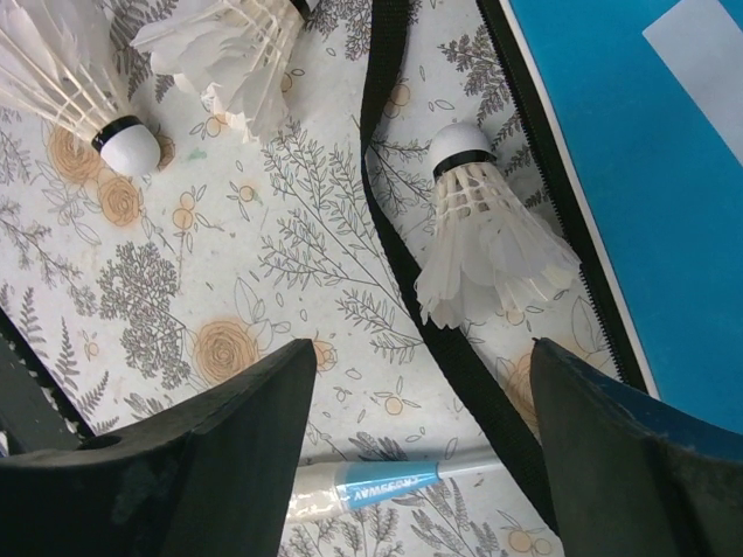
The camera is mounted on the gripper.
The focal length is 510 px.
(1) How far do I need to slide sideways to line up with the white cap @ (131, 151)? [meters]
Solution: Left by 0.145 meters
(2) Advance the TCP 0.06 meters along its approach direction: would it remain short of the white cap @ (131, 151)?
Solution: Yes
